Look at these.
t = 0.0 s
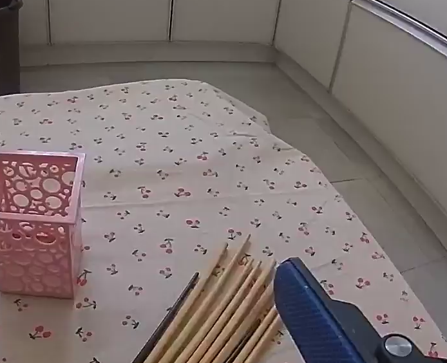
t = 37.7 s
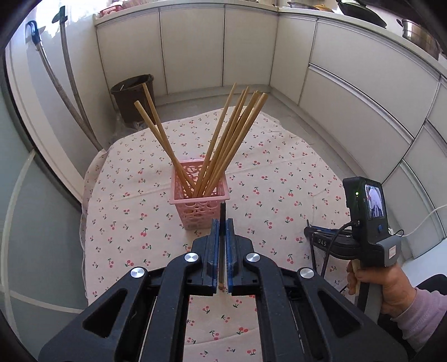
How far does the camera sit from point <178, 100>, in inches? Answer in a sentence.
From the lens, point <178, 100> is about 44.1 inches away.
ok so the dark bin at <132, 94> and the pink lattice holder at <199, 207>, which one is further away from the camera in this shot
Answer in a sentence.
As for the dark bin at <132, 94> and the pink lattice holder at <199, 207>, the farther away is the dark bin.
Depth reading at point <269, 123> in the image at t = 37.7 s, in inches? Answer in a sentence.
The depth of point <269, 123> in the image at t = 37.7 s is 19.6 inches.
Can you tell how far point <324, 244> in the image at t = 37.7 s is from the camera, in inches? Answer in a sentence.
The camera sees point <324, 244> in the image at t = 37.7 s at a depth of 7.6 inches.
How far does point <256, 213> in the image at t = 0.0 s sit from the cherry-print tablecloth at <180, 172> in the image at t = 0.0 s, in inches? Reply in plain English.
Straight-line distance, the cherry-print tablecloth at <180, 172> in the image at t = 0.0 s to point <256, 213> in the image at t = 0.0 s: 3.9 inches.
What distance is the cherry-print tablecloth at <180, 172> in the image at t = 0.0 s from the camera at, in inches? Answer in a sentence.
From where the picture was taken, the cherry-print tablecloth at <180, 172> in the image at t = 0.0 s is about 18.0 inches away.
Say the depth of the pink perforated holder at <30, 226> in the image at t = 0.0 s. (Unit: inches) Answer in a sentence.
The photo places the pink perforated holder at <30, 226> in the image at t = 0.0 s at a depth of 9.5 inches.
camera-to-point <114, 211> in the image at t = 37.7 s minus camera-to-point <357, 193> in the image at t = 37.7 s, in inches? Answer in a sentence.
Relative to point <357, 193> in the image at t = 37.7 s, point <114, 211> in the image at t = 37.7 s is further back by 5.8 inches.
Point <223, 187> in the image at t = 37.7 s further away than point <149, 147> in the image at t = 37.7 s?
no
